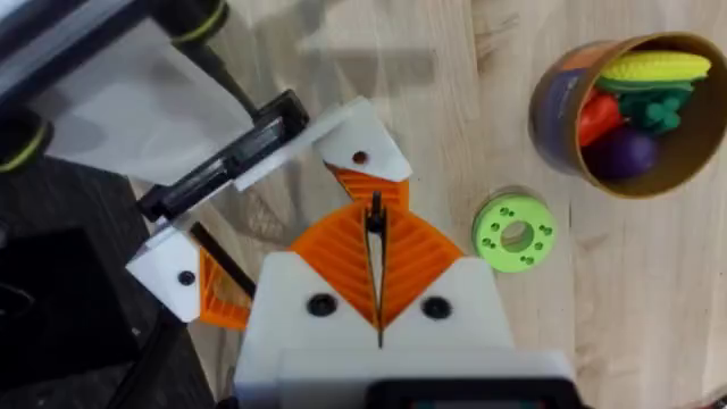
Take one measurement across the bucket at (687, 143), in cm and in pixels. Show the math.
True size ≈ 13.5 cm
Opposite edges: (628, 39), (628, 197)
Size in pixels = 197 - 39 = 158 px
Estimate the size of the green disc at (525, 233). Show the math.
True size ≈ 9.2 cm
Opposite edges: (473, 233), (554, 233)
Size in pixels = 554 - 473 = 81 px
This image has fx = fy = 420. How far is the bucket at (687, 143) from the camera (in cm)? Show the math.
Distance from the camera = focal length × true size / size in pixels = 420 × 13.5 / 158 = 35.9 cm
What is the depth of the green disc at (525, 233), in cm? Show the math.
Distance from the camera = focal length × true size / size in pixels = 420 × 9.2 / 81 = 47.7 cm
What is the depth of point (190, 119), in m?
0.18
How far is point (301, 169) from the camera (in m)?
0.42
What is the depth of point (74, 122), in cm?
13.8
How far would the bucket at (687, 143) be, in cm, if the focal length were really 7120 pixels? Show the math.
Distance from the camera = focal length × true size / size in pixels = 7120 × 13.5 / 158 = 608.4 cm
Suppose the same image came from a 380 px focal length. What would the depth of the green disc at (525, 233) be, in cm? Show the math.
Distance from the camera = focal length × true size / size in pixels = 380 × 9.2 / 81 = 43.2 cm
